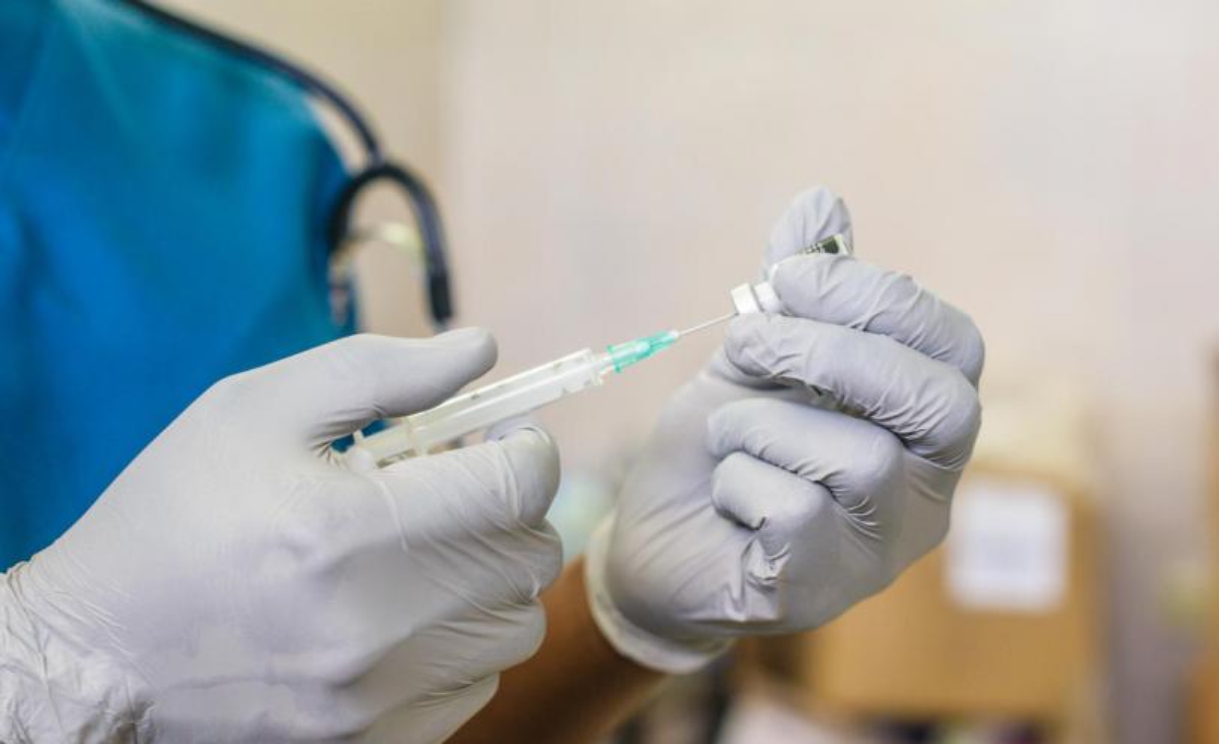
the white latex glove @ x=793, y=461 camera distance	475 millimetres
